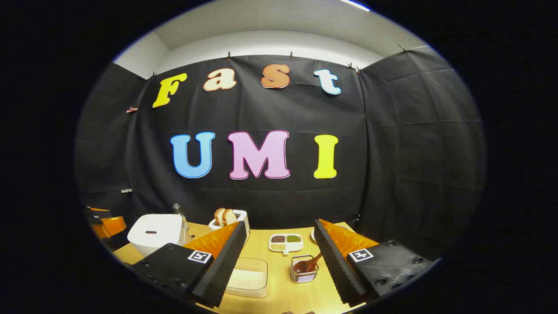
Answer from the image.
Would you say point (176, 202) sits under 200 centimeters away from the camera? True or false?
true
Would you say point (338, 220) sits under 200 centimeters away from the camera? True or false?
true
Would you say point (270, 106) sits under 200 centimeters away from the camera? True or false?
true
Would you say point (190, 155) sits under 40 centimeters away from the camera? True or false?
false
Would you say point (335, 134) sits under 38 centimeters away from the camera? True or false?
false
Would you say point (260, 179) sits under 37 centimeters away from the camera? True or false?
false
